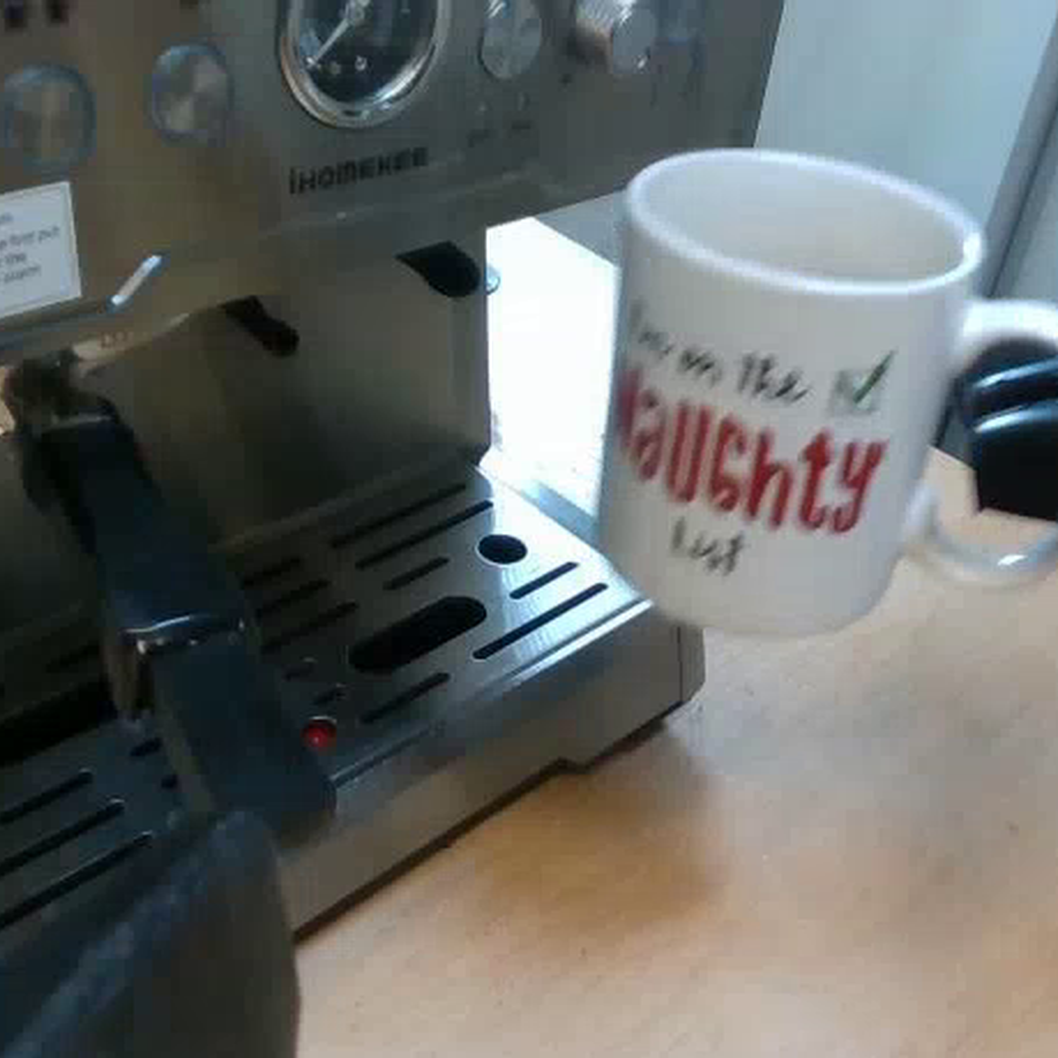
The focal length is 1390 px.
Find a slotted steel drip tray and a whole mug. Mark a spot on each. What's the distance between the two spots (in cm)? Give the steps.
Slotted steel drip tray: pixel (473, 646), depth ≈ 48.4 cm
Whole mug: pixel (800, 316), depth ≈ 28.7 cm
Gap in the image plane ≈ 12.1 cm
Depth gap = 48.4 − 28.7 = 19.7 cm
Distance = √(gap in the image plane² + depth gap²) = √(12.1² + 19.7²) = 23.1 cm
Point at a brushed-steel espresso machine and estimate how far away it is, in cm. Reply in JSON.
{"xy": [201, 217], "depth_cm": 28.7}
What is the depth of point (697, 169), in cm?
33.6
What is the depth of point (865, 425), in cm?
30.4
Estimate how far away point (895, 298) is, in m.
0.287
